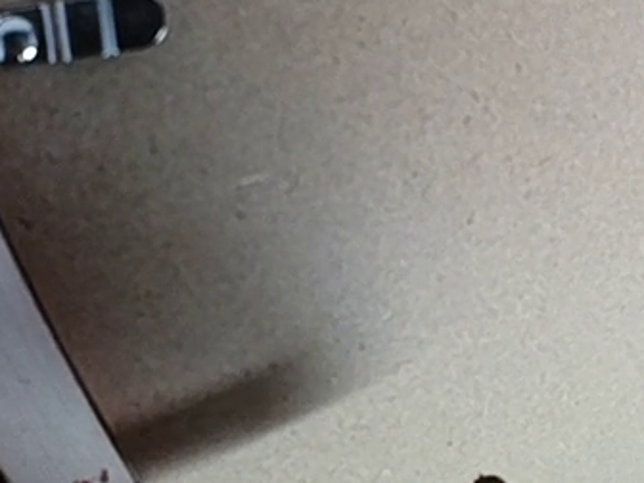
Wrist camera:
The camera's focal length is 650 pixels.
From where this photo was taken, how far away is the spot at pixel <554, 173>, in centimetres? 13.5 cm
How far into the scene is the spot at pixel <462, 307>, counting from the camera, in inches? 5.2 in
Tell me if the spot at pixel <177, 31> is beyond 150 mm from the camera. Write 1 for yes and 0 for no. 0
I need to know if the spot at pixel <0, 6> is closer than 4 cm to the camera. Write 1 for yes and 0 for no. 0
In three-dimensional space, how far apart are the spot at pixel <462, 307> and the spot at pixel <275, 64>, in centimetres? 6.5 cm
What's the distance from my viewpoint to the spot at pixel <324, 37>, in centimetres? 10.0 cm
